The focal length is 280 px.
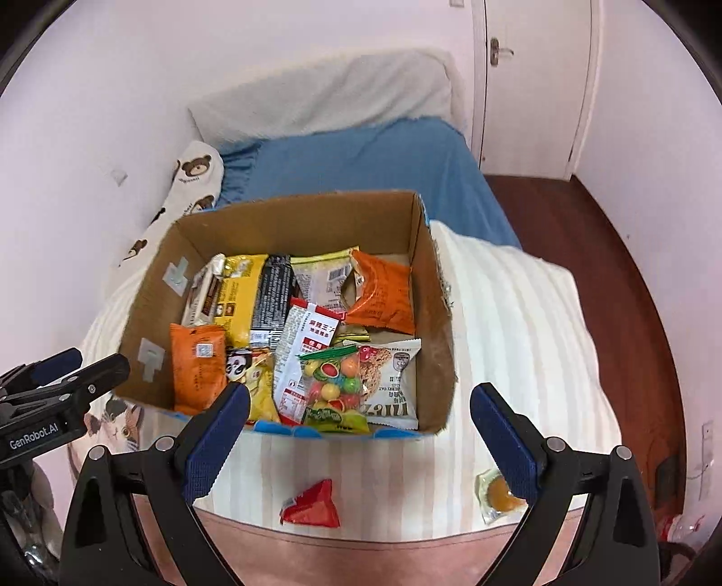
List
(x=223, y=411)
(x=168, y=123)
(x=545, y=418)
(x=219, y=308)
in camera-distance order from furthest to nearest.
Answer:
(x=168, y=123) > (x=219, y=308) > (x=545, y=418) > (x=223, y=411)

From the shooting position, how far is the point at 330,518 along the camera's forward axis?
0.231 meters

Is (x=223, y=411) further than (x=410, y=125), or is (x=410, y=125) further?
(x=410, y=125)

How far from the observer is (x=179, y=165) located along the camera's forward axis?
1.130 metres

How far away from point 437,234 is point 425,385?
26.2 cm

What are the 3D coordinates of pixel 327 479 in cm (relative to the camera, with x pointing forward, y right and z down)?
(25.6, -3.6, 19.3)

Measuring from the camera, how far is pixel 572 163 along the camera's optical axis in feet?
4.905

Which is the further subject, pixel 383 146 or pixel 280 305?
pixel 383 146

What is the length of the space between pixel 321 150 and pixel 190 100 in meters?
0.946

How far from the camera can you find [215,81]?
1052 mm

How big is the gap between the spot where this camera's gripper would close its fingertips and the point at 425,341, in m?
0.169

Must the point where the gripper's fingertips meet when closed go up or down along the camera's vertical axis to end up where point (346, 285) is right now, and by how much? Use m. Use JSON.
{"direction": "up", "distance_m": 0.055}

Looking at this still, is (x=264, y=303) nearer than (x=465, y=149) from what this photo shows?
Yes

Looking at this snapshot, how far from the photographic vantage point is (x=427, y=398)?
0.258m

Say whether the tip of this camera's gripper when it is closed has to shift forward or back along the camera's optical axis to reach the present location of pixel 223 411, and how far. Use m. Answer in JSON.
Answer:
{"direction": "back", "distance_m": 0.043}

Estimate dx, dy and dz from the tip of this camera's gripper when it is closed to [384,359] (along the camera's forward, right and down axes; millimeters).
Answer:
(163, 23, 25)

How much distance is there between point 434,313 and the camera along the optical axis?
0.260m

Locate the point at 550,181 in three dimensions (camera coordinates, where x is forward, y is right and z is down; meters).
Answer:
(1.621, 1.437, -0.903)

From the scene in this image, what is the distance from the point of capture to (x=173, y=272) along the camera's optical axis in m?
0.322

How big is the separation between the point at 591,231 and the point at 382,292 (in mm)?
1906

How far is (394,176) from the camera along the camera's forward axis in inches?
41.29

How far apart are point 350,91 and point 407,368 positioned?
149.8 cm

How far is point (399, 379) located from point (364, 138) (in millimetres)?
1328

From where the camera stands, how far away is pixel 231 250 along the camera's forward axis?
0.376 meters

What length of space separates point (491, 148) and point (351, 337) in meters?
1.856

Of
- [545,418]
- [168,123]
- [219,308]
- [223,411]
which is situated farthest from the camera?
[168,123]

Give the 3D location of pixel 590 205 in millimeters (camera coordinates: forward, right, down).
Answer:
(1484, 1734, -719)
